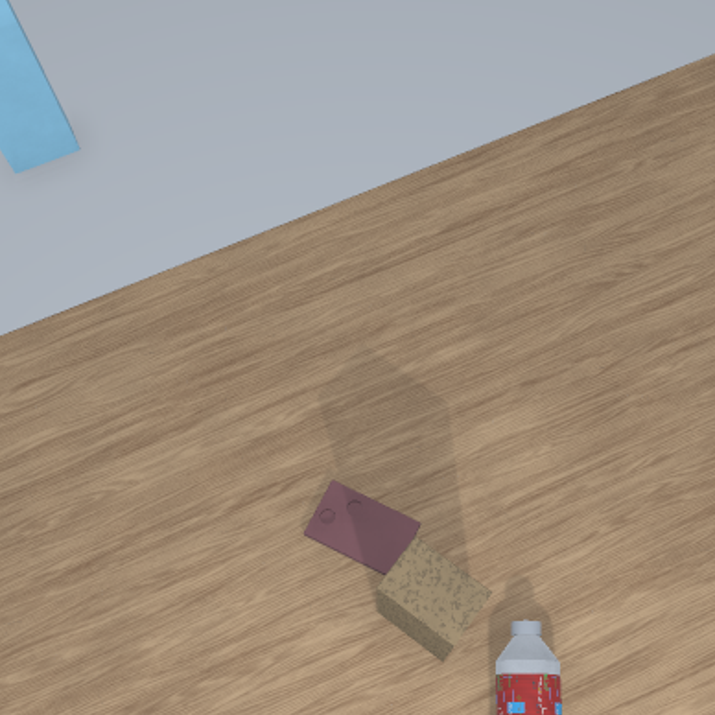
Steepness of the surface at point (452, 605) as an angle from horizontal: 0°
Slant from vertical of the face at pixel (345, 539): 89°
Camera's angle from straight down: 24°
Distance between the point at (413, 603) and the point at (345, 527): 7.5 inches
